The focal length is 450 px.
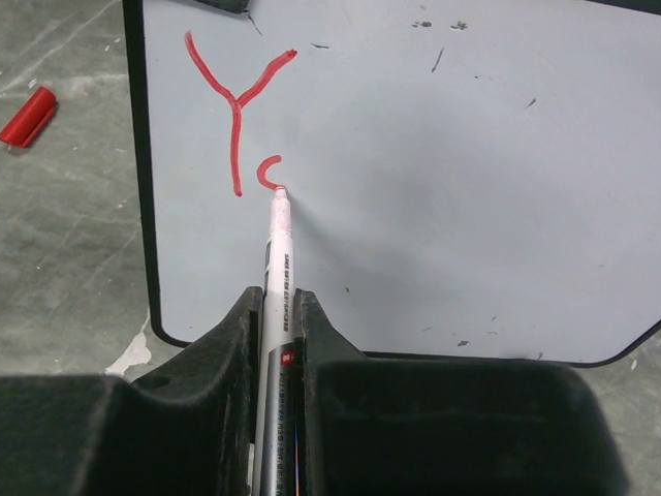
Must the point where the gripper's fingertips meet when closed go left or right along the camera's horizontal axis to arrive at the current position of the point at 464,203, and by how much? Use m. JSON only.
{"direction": "right", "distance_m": 0.075}

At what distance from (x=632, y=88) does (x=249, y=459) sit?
7.21 inches

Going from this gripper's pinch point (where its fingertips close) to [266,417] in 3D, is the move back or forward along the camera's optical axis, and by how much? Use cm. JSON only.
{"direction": "back", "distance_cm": 3.7}

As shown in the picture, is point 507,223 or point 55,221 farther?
point 55,221

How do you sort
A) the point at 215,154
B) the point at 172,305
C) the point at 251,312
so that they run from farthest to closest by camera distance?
the point at 172,305 → the point at 215,154 → the point at 251,312

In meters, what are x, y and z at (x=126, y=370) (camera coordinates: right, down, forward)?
(-0.124, 0.074, 0.264)

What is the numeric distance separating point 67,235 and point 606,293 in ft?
1.041

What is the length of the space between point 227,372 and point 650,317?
11.20 inches

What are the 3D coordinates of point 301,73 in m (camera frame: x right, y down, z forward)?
(-0.011, -0.061, 0.156)

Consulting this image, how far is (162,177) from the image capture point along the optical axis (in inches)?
7.13

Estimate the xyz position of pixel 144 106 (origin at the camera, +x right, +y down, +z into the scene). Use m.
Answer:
(-0.069, -0.052, 0.160)

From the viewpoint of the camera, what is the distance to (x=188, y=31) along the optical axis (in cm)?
14.3

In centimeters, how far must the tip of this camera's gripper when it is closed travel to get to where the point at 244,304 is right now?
2.0

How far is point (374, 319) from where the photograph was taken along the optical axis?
256mm

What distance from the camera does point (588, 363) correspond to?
0.308m

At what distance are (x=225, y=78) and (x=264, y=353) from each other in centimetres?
9.6

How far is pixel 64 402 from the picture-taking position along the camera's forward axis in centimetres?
3.5

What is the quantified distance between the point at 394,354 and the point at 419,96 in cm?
17.1

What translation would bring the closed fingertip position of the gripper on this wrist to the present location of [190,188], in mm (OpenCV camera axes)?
(-43, -43, 37)

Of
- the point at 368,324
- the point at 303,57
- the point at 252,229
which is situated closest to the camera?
the point at 303,57

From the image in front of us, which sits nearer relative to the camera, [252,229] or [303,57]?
[303,57]

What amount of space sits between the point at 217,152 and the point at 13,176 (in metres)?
0.173

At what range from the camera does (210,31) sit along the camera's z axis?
0.144 meters

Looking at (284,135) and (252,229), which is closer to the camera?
(284,135)

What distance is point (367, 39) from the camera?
15.0cm

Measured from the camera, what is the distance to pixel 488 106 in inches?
6.74

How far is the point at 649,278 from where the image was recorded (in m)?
0.251
